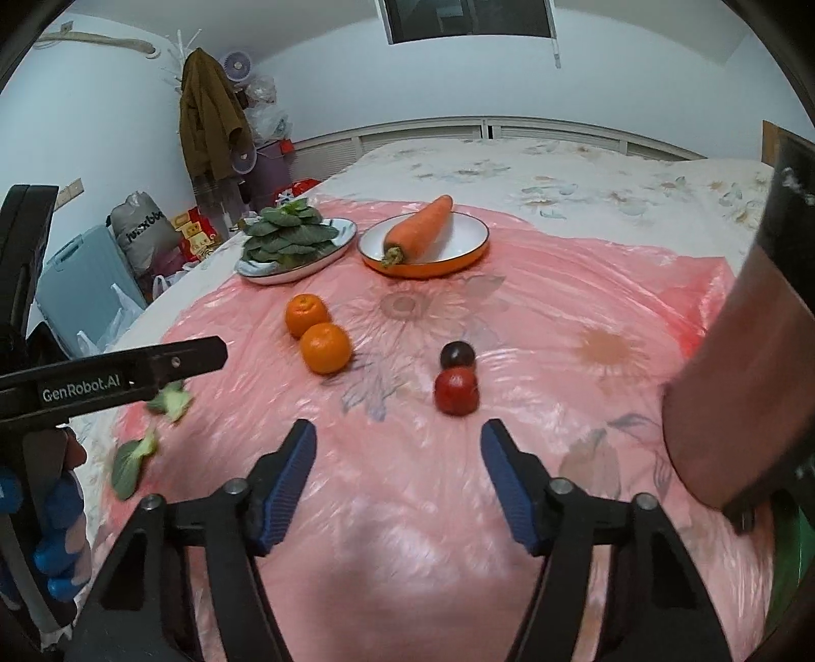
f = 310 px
If the gripper traveled in a straight line from the camera to each object, which trip would be shorter, the red fruit at x=457, y=385 or the carrot? -> the red fruit
If a background remover erased everything farther away than the nearer of the carrot and the red fruit at x=457, y=385, would the carrot survive? -> no
If the picture loses rows of pixels from its bottom, does the red fruit at x=457, y=385 outlast the carrot? -> no
If the robot must leave behind whichever item appears nearer the bottom of the photo, which of the carrot or the red fruit at x=457, y=385 does it take? -> the carrot
